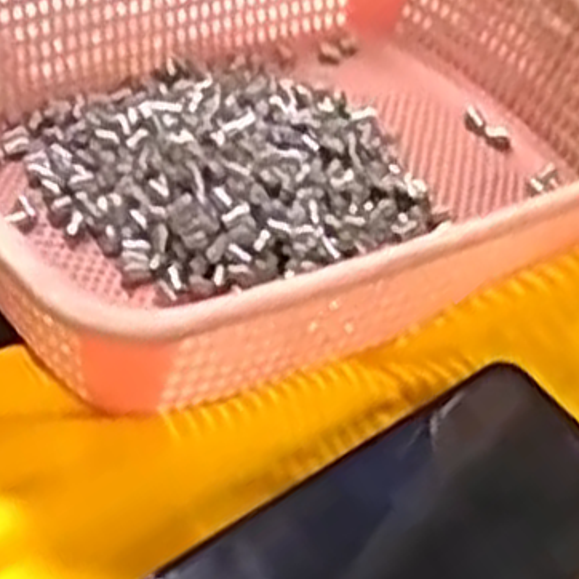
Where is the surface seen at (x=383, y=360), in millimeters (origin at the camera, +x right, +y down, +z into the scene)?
(33, 26, 458)

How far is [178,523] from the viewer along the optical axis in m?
0.40

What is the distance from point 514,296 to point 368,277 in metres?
0.09

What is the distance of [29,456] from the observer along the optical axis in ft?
1.30

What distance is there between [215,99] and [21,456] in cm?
19.2

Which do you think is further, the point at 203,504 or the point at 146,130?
the point at 146,130

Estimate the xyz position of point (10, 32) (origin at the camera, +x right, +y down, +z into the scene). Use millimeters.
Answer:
(-114, -104, 508)

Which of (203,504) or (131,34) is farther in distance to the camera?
(131,34)

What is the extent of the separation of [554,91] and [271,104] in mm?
121

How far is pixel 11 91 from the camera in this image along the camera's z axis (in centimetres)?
52.7

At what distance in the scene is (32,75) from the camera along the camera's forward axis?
528 millimetres

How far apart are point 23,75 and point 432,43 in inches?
7.73

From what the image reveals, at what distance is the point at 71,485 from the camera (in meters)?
0.39

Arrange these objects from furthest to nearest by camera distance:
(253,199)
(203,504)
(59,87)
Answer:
1. (59,87)
2. (253,199)
3. (203,504)

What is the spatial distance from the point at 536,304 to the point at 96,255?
16.0cm

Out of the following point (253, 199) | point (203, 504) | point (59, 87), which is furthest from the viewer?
point (59, 87)

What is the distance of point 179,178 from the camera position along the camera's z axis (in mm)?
480

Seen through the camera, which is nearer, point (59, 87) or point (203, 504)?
point (203, 504)

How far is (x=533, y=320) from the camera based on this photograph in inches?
17.77

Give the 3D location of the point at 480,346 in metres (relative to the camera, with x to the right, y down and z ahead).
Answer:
(0.068, 0.021, 0.457)

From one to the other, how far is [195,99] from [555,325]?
6.91 inches

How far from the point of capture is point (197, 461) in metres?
0.40

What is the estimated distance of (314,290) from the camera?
379mm
